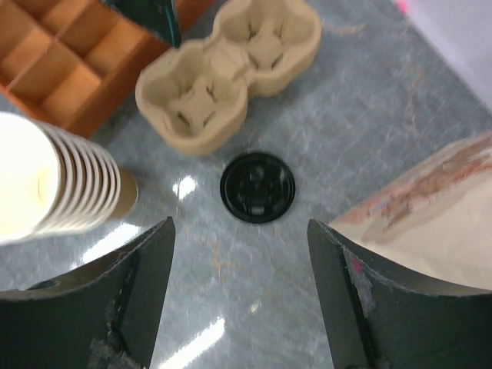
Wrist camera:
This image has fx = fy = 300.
Question: In this image, how far are the gripper's fingertips from the black lid near (257, 182)? I need it in m.
Answer: 0.233

Question: How much space is there between your fingertips and the moulded tan pulp cup carrier near (194, 92)? I need it in m.
Answer: 0.260

